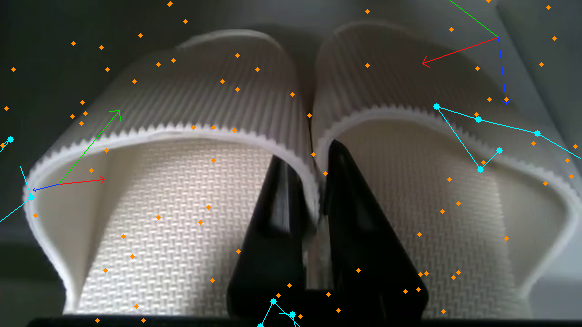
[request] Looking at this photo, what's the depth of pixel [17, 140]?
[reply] Approximately 20.0 centimeters
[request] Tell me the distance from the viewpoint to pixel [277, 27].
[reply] Approximately 22.7 centimeters
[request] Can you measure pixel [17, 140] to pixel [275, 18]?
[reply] Approximately 20.2 centimeters
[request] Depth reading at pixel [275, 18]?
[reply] Approximately 22.8 centimeters
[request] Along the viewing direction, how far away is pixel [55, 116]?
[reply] Approximately 22.1 centimeters
